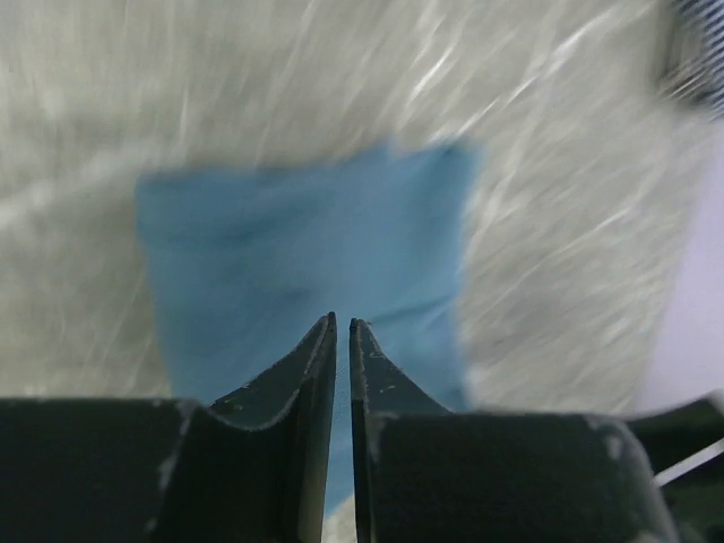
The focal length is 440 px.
Q1. Quick sanity check: the point at <114, 54> more than 360 mm out from the camera? Yes or no?
A1. no

Q2. Depth to the point at <264, 282>, please.
A2. ~217 mm

Q3. How far does the camera sit from the point at <223, 242>?
A3. ~200 mm

Q4. i need the depth for the point at <224, 189>
A4. ~197 mm

